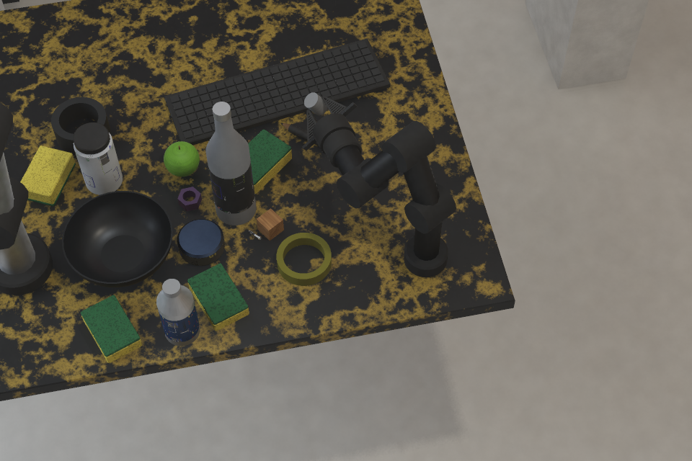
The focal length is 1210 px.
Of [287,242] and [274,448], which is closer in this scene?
[287,242]

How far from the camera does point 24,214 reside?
2273 mm

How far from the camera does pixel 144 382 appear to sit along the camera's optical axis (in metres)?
2.804

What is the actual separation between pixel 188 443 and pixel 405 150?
1074 millimetres

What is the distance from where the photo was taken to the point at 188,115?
7.798 ft

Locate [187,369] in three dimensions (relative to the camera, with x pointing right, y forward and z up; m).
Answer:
(-0.371, 2.822, -0.324)

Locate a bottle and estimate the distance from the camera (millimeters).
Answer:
(230, 170), 2109 millimeters

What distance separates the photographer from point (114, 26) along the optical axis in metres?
2.528

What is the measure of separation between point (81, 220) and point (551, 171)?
1.368 metres

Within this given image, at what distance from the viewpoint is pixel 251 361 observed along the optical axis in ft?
9.290

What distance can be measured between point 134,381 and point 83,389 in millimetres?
118

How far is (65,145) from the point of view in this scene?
7.649 ft

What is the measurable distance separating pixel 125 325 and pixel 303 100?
597 mm

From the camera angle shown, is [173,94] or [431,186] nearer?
[431,186]

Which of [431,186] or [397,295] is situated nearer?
[431,186]

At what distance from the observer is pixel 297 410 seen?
9.069 ft

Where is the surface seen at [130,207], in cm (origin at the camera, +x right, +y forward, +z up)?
(-39.9, 224.3, 4.2)

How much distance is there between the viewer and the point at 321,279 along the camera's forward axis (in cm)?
218.9
